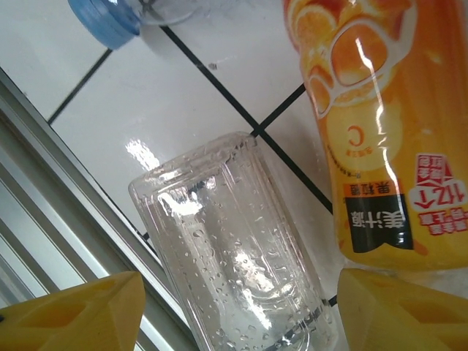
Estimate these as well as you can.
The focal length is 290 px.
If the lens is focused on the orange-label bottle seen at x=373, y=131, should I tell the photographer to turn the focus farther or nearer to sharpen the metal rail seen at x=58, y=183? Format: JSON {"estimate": "farther"}
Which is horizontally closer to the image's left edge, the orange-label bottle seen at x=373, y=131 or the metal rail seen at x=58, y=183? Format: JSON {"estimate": "the metal rail"}
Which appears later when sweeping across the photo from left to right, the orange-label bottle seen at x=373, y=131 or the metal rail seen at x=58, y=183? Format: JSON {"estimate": "the orange-label bottle"}
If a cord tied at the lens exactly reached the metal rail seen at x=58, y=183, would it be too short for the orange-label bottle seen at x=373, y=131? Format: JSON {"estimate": "no"}
